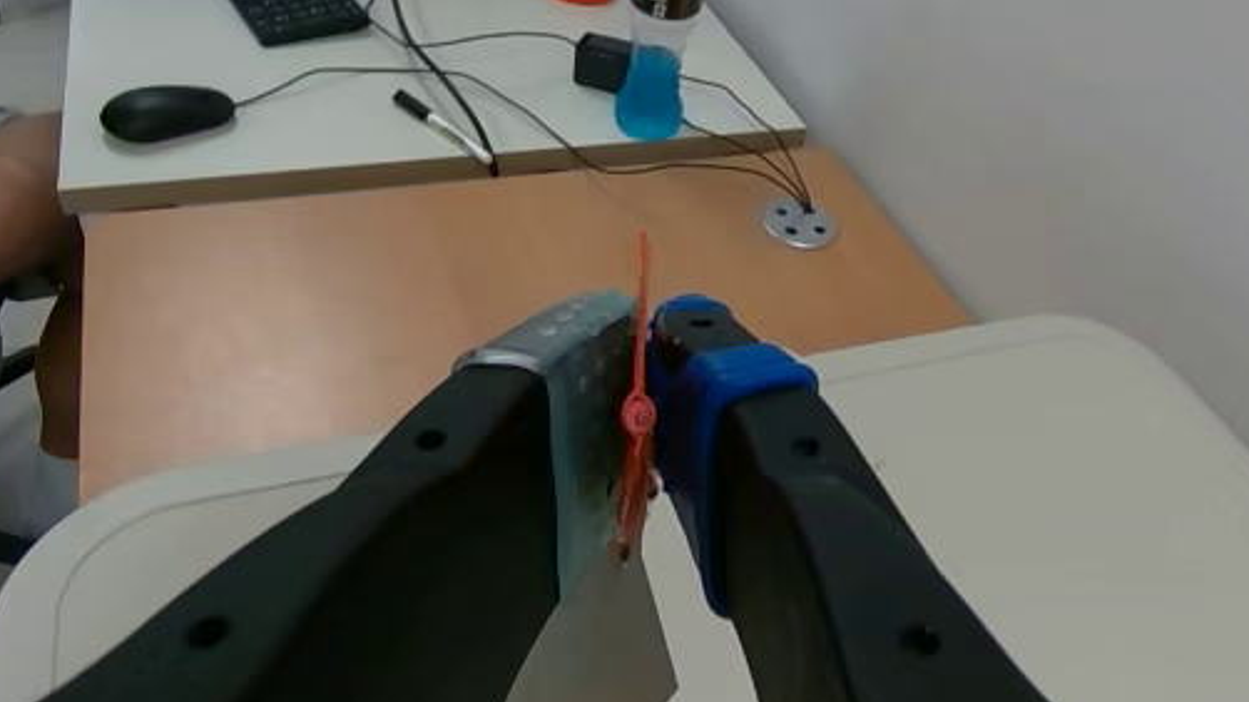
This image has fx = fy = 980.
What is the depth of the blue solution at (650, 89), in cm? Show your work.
Physical size ≈ 9.5 cm
Opposite edges: (650, 46), (650, 140)
Apparent size = 140 - 46 = 94 px
Depth = focal length * physical size / apparent size = 980 * 9.5 / 94 = 99.0 cm
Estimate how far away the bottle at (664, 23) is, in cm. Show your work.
Physical size ≈ 5.7 cm
Opposite edges: (633, 19), (693, 27)
Apparent size = sqrt((693 - 633)^2 + (27 - 19)^2) = 61 px
Depth = focal length * physical size / apparent size = 980 * 5.7 / 61 = 91.6 cm
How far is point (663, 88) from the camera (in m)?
0.979
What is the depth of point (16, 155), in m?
0.849
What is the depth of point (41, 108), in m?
1.935
